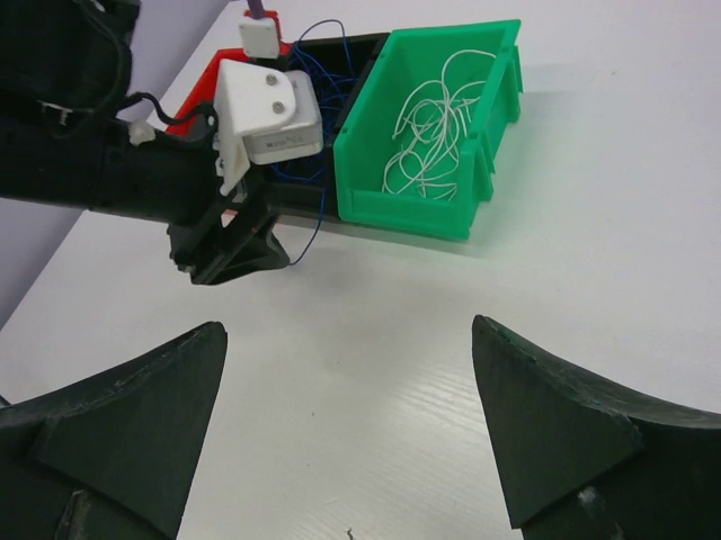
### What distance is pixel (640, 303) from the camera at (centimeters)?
29.6 cm

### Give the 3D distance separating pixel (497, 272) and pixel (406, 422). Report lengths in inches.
5.3 in

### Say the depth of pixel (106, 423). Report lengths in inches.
3.2 in

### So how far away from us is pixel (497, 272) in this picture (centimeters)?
34.7 cm

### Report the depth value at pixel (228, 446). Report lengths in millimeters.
369 mm

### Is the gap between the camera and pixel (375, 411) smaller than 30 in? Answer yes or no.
Yes

